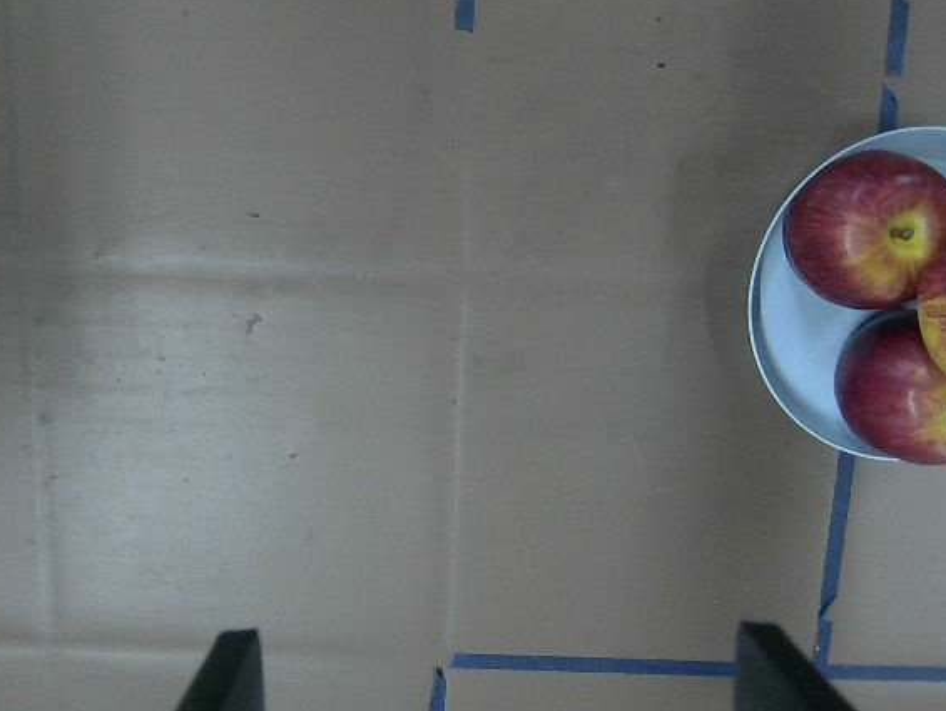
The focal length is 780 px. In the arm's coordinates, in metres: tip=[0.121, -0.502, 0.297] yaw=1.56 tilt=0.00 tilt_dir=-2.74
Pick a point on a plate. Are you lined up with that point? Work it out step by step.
Plate: at (769, 296)
Spot straight below the gripper: (461, 414)
Gap right in the image ≈ 0.173 m
Gap up in the image ≈ 0.065 m
Image right, in the arm's axes = (cos(yaw), sin(yaw)) = (cos(1.56), sin(1.56)) = (0.011, 1.000)
Image up, in the arm's axes = (-sin(yaw), cos(yaw)) = (-1.000, 0.011)
Move = gap right × image right + gap up × image up = 0.173 × (0.011, 1.000) + 0.065 × (-1.000, 0.011) = (-0.063, 0.174) m
Goal = tip + move = (0.121, -0.502) + (-0.063, 0.174) = (0.058, -0.328) m
Distance to move = √((-0.063)² + 0.174²) = 0.185 m
Lined up (within 0.02 m)? 0.185 ≥ 0.02, so no
